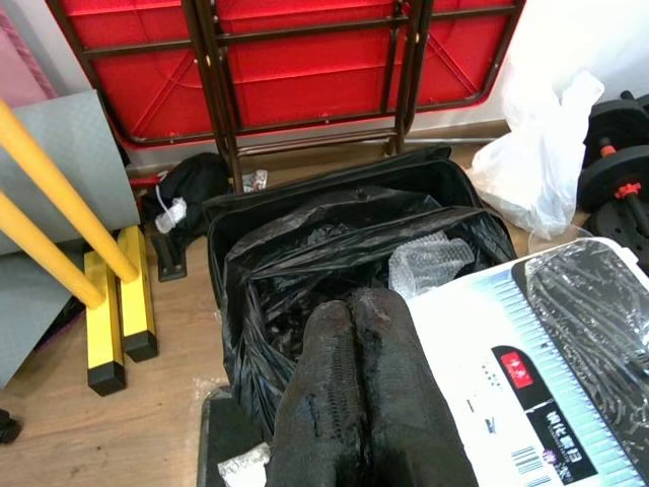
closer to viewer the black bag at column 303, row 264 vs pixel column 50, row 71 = The black bag at column 303, row 264
